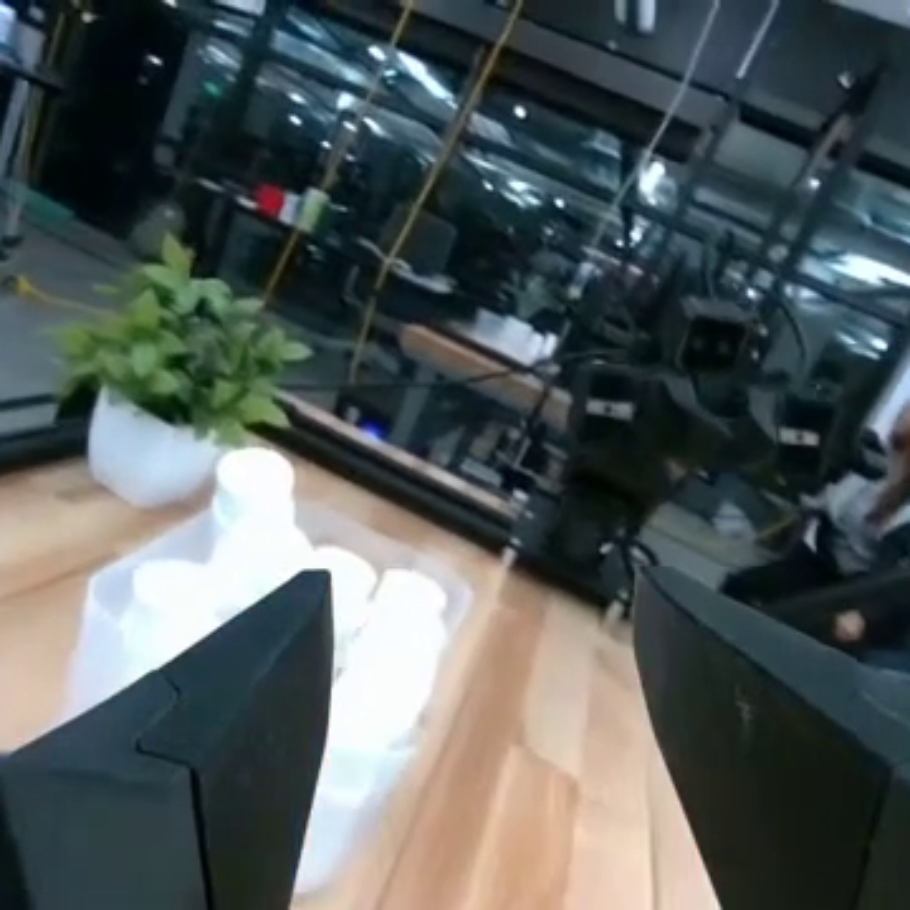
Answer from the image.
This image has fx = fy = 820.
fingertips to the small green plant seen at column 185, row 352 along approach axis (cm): 40
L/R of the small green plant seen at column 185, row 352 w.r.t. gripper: left
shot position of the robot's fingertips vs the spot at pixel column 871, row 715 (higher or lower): higher
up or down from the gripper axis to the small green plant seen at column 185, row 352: down
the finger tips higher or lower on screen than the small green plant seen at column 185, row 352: lower
